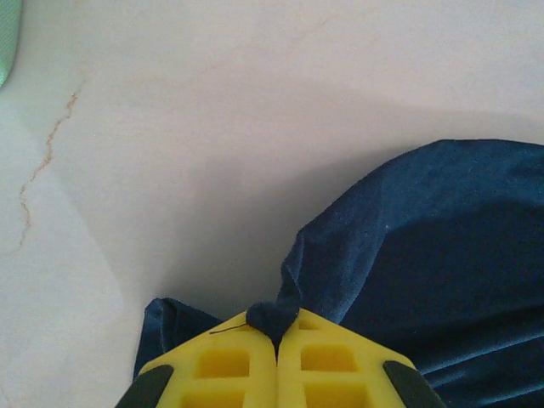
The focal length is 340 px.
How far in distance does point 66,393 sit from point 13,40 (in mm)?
204

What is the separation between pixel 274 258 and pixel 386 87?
0.440 ft

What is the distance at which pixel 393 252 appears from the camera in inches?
8.69

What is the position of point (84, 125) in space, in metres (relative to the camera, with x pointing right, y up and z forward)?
(-0.108, 0.045, 0.191)

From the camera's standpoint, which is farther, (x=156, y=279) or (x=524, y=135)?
(x=524, y=135)

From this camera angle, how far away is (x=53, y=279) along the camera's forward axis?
7.67 inches

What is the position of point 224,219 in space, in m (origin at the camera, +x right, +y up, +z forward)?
(-0.030, -0.010, 0.209)

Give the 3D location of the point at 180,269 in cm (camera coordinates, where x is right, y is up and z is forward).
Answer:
(-5.7, -4.1, 20.7)

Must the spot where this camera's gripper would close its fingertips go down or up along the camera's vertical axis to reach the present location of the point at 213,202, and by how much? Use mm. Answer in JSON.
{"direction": "up", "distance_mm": 35}

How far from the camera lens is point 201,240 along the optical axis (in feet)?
0.680

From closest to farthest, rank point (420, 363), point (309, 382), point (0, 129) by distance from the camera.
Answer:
1. point (309, 382)
2. point (0, 129)
3. point (420, 363)

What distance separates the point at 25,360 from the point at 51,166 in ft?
0.381

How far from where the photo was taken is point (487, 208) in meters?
0.231

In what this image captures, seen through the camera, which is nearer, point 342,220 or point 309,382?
point 309,382

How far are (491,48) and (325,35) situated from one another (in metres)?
0.121

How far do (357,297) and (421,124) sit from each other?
0.124 meters

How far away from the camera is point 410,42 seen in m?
0.220

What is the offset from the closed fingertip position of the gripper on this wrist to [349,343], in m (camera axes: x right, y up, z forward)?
(0.015, 0.005, -0.023)

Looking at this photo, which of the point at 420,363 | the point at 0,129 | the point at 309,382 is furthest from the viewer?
the point at 420,363

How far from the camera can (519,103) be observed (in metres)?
0.237

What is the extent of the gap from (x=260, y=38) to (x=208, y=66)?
0.036m

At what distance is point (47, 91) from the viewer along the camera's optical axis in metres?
0.186

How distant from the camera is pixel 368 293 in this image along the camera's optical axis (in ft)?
0.720

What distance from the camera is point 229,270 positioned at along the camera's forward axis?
0.212 m

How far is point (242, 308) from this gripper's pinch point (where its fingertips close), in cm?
12.7

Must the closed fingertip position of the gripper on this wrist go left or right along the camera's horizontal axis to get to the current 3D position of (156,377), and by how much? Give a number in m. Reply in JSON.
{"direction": "left", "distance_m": 0.022}
